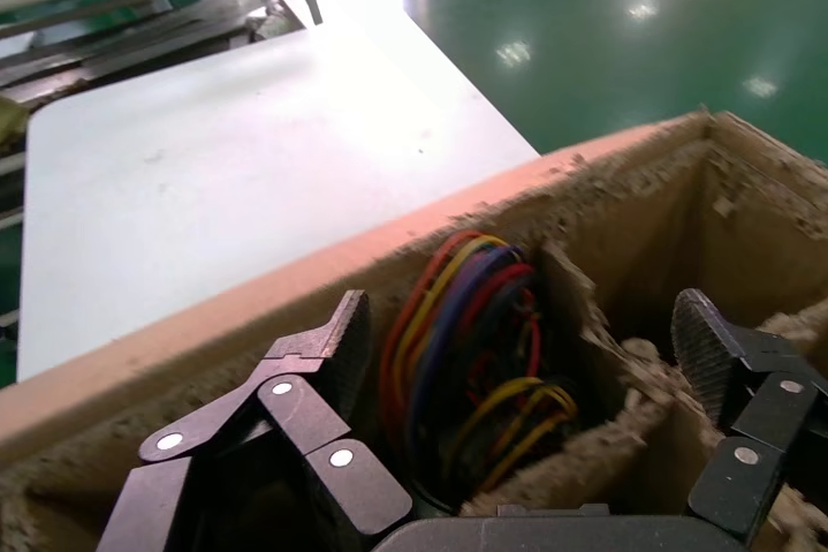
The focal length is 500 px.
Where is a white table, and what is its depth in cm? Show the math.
Position in the image: (227, 172)
Opposite edges: (22, 247), (450, 61)
Span in the image = √((450 - 22)² + (247 - 61)²) = 467 px
Real span ≈ 58.4 cm
Distance from the camera = focal length · real span / span in the image = 500 · 58.4 / 467 = 62.5 cm
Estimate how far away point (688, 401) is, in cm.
16.1
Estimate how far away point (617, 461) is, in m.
0.16
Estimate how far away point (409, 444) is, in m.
0.18
